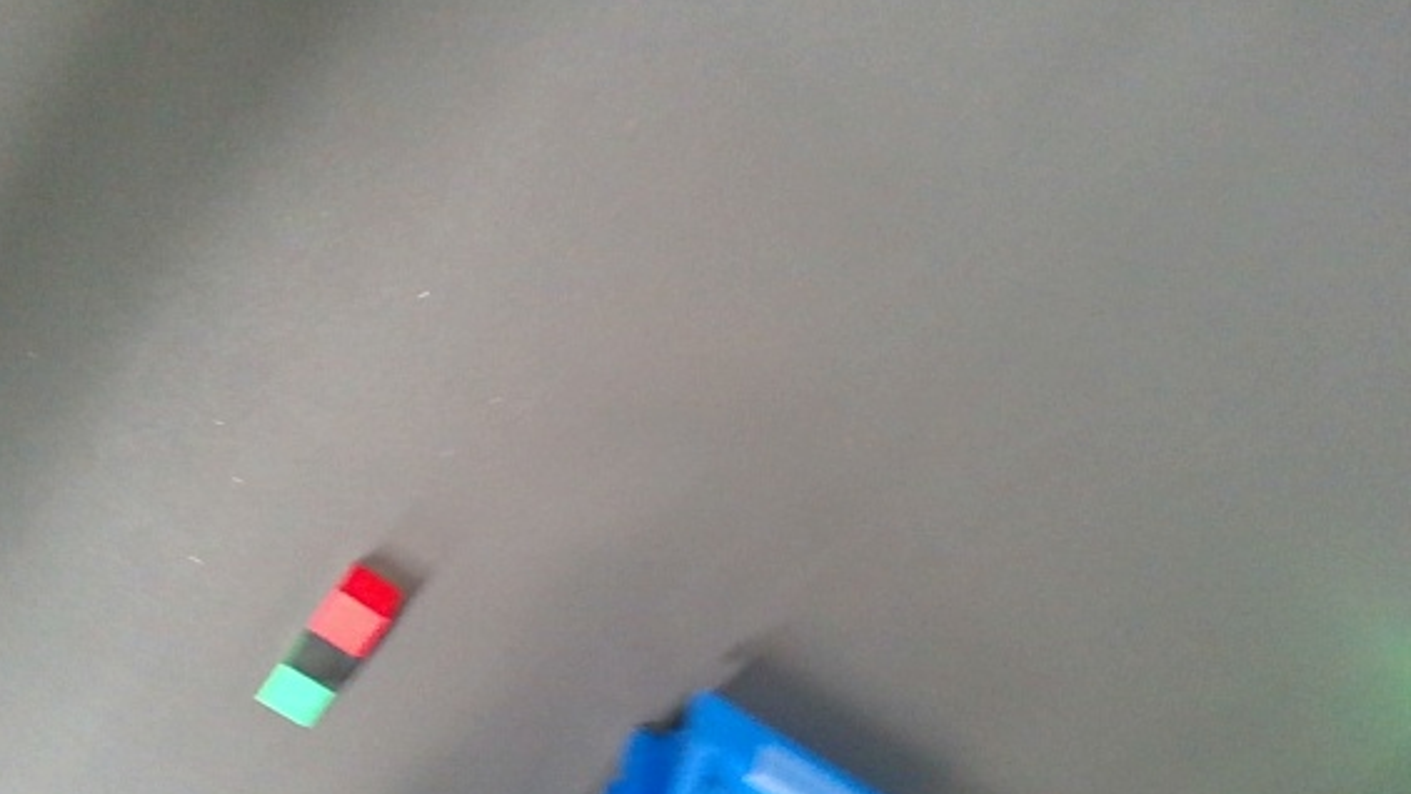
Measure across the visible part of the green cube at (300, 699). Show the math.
True span ≈ 4.2 cm
Opposite edges: (267, 680), (323, 712)
Span in pixels = √((323 - 267)² + (712 - 680)²) = 64 px
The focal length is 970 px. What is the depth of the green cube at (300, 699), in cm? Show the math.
Depth = focal length · true span / span in pixels = 970 · 4.2 / 64 = 63.7 cm
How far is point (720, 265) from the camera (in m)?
0.512
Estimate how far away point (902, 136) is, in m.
0.482
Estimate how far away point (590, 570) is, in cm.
59.6
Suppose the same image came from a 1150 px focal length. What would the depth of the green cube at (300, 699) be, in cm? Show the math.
Depth = focal length · true span / span in pixels = 1150 · 4.2 / 64 = 75.5 cm
